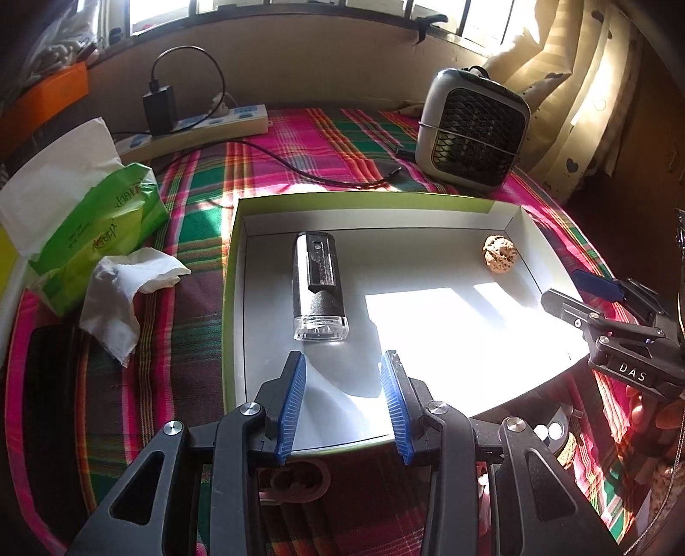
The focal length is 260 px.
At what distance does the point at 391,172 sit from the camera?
0.825 feet

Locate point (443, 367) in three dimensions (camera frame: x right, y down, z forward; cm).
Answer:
(5.9, 4.4, 14.0)

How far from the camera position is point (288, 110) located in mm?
373

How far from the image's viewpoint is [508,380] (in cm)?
13.7

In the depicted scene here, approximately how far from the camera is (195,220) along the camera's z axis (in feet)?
0.62

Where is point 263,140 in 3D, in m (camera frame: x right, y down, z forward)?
(-0.099, -0.192, 0.286)

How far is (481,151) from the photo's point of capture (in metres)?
0.22

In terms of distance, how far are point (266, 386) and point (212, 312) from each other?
0.08m

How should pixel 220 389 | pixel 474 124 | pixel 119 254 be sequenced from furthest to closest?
pixel 474 124 → pixel 119 254 → pixel 220 389

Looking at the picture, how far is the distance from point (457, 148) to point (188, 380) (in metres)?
0.30

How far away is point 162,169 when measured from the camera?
24.2 cm

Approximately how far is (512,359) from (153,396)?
22.4 cm

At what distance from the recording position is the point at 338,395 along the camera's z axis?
12.7 centimetres

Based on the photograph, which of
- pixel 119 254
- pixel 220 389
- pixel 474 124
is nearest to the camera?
pixel 220 389

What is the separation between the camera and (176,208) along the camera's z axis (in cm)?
19.8

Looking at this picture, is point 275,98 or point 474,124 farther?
point 275,98

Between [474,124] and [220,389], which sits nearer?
[220,389]

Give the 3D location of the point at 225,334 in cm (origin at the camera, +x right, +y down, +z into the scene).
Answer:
(-5.2, 2.0, 10.9)

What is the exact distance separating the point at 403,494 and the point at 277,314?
121 mm

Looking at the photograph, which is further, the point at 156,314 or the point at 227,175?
the point at 227,175

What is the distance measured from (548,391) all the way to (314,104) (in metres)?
0.54

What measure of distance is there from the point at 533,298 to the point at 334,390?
178mm

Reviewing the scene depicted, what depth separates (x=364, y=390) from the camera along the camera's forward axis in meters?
0.13
